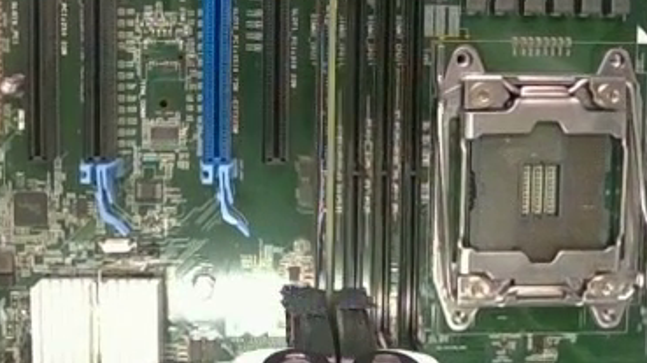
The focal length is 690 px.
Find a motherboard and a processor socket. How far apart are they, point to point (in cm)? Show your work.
Motherboard: at (367, 34), depth ~ 24.8 cm
Processor socket: at (542, 221), depth ~ 25.2 cm
Gap across the image ~ 9.4 cm
Depth gap = 25.2 - 24.8 = 0.4 cm
Distance = sqrt(gap across the image**2 + depth gap**2) = sqrt(9.4**2 + 0.4**2) = 9.4 cm
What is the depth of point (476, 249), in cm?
25.0
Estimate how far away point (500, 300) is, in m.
0.250
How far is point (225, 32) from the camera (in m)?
0.242
